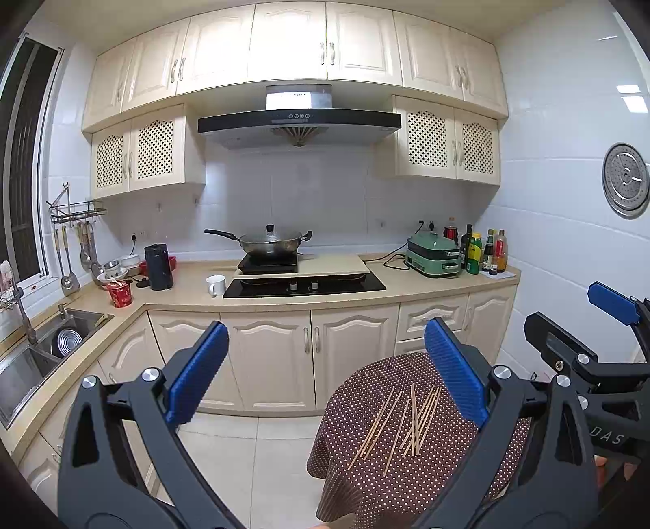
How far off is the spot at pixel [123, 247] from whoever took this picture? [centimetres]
The spot at pixel [123, 247] lies at roughly 141.8 cm from the camera.
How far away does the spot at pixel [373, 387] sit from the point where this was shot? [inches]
The spot at pixel [373, 387] has a depth from the camera of 24.8 in.
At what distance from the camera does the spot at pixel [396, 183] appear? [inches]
Relative to the camera, the spot at pixel [396, 183] sits at a depth of 60.0 in.
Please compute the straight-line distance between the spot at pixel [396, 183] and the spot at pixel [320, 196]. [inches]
Going straight from the spot at pixel [396, 183] to the spot at pixel [320, 196] covers 19.4 in.
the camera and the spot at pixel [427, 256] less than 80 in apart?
yes
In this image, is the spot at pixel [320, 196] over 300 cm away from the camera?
no
